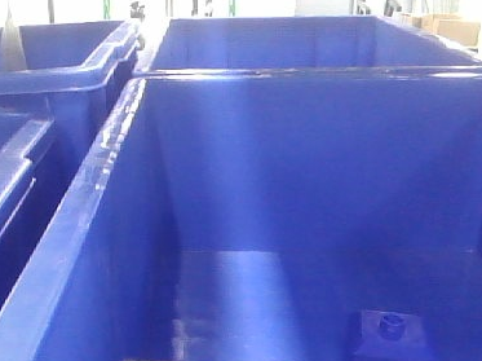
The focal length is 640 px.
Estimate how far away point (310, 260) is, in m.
0.597
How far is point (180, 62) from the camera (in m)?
0.970
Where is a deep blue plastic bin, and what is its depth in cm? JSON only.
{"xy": [281, 40], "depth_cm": 96.9}
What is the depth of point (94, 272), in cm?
27.6
